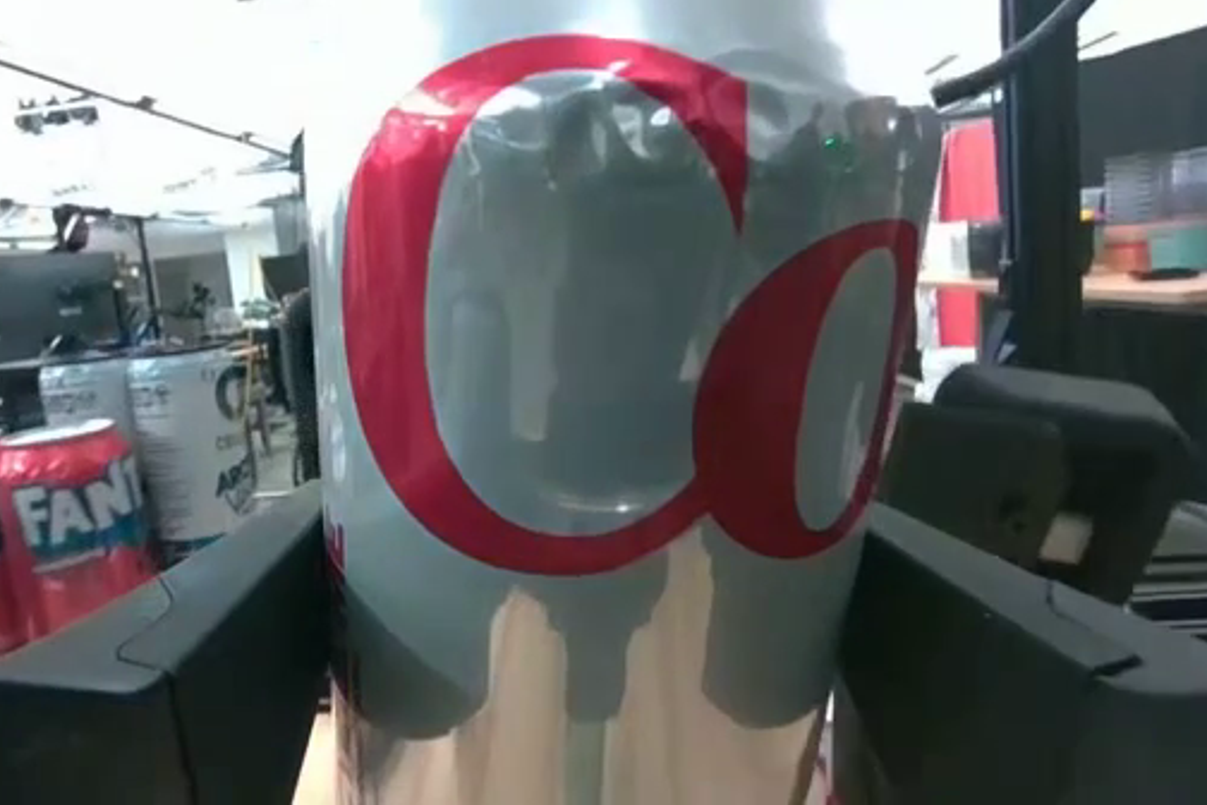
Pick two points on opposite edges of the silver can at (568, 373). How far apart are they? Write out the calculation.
True size ≈ 5.5 cm
Endpoints: (319, 373), (896, 373)
Apparent size = 896 - 319 = 577 px
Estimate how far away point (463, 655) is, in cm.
7.5
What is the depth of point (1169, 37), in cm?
248.5
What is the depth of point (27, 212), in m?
4.815
